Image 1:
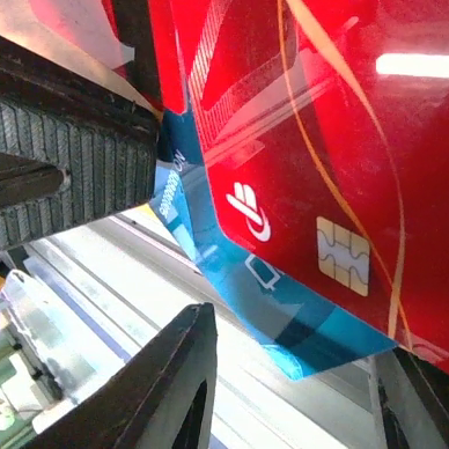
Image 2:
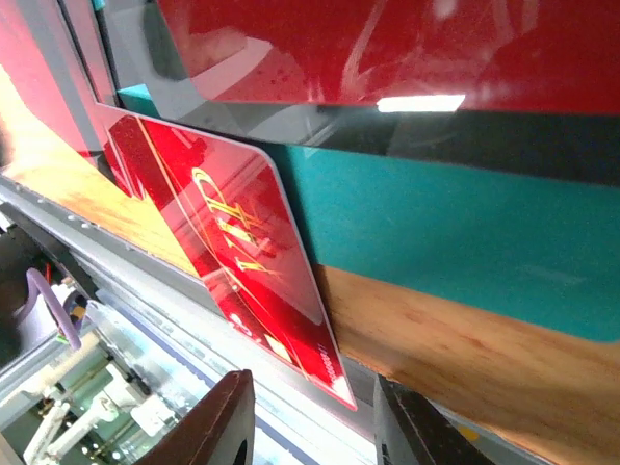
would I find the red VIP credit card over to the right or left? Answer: Left.
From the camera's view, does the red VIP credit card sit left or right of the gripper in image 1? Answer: Right.
